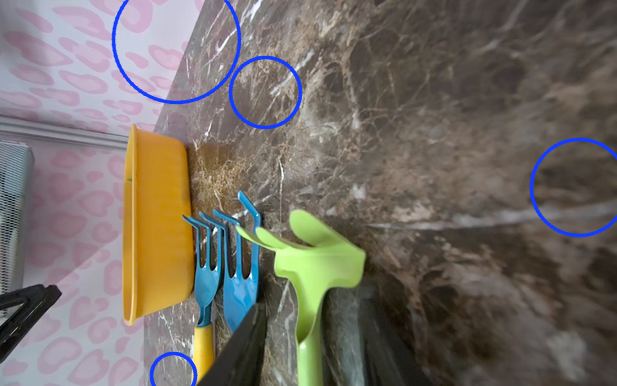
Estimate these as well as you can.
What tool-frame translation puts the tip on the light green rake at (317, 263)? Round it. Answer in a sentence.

Move 0.00 m to the right, 0.00 m up and 0.03 m forward.

